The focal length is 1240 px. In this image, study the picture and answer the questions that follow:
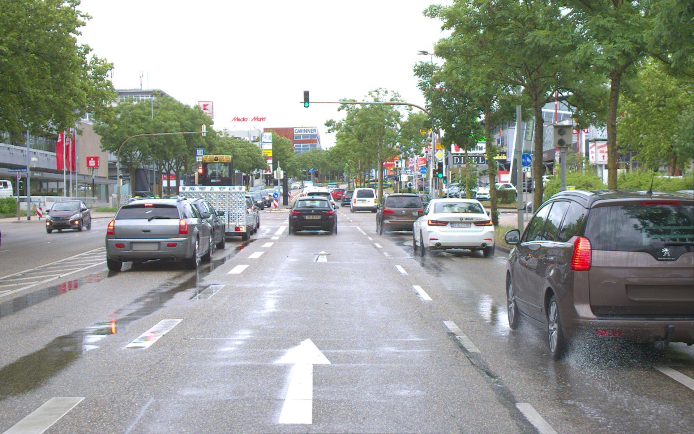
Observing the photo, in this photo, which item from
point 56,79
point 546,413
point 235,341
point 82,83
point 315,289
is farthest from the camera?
point 56,79

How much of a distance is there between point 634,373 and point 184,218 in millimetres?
15564

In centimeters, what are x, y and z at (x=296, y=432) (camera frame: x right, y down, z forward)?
(-31, 142, 805)

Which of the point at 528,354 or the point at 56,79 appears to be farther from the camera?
the point at 56,79

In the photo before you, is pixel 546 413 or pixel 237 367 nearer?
pixel 546 413

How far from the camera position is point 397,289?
20.1m

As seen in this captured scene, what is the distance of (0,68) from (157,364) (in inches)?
1189

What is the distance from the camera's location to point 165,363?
1128 centimetres

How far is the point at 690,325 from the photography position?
1053 centimetres

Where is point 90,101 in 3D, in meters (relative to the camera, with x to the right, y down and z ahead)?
(-9.45, -4.13, 46.09)

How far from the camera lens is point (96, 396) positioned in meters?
9.45

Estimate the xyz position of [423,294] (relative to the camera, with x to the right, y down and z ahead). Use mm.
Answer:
(1224, 1267, 19271)

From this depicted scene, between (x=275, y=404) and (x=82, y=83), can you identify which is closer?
(x=275, y=404)

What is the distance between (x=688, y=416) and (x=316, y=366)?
3562 millimetres

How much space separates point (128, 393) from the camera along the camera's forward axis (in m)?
9.70

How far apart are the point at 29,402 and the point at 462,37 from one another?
22.9 metres

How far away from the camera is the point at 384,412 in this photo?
889 cm

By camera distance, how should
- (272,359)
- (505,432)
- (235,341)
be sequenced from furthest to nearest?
(235,341) → (272,359) → (505,432)

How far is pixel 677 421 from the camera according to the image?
28.3 ft

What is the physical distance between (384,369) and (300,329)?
3.15 meters

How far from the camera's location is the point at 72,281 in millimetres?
22362

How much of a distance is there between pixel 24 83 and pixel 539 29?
23.2 m

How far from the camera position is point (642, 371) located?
10.9m
